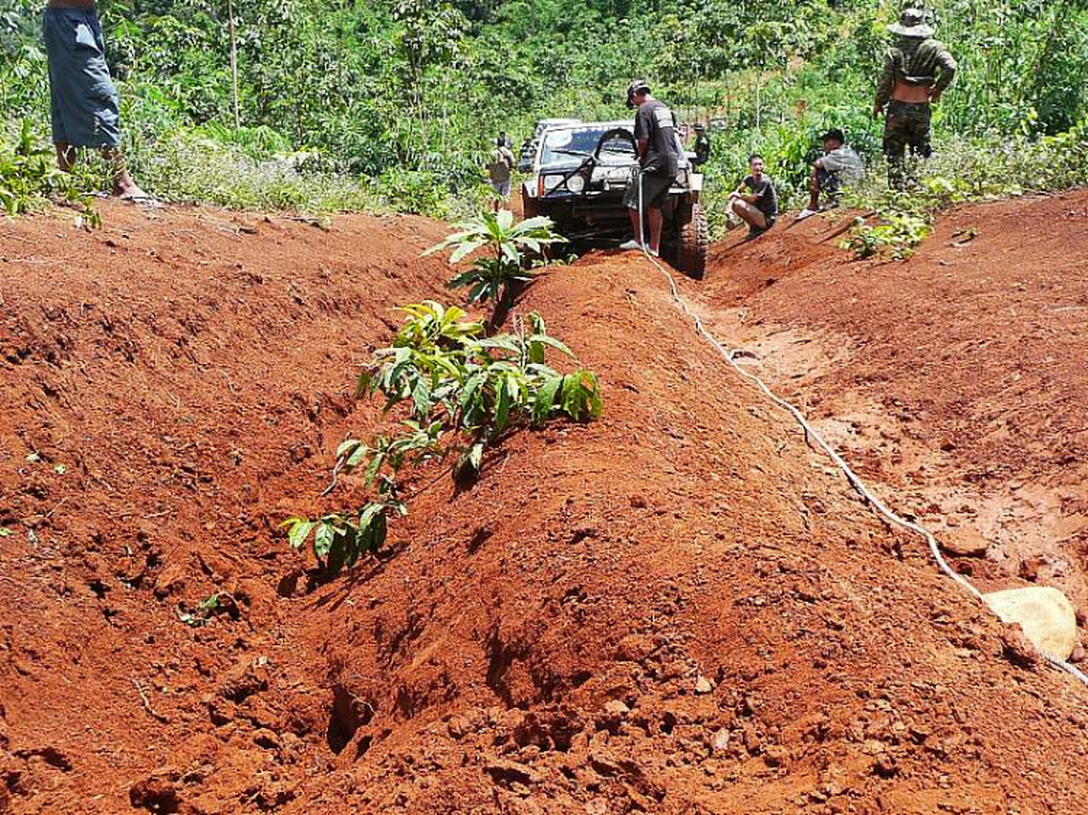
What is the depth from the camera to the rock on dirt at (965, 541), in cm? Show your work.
Edges: (937, 539), (988, 543)
Actual span parallel to the image plane ≈ 20.2 cm
Apparent span = √((988 − 937)² + (543 − 539)²) = 51 px
Focal length ≈ 930 px
Distance from the camera = focal length × actual span / apparent span = 930 × 20.2 / 51 = 368.4 cm
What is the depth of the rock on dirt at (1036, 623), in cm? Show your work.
Edges: (986, 593), (1064, 660)
Actual span parallel to the image plane ≈ 32.6 cm
Apparent span = √((1064 − 986)² + (660 − 593)²) = 103 px
Distance from the camera = focal length × actual span / apparent span = 930 × 32.6 / 103 = 294.3 cm
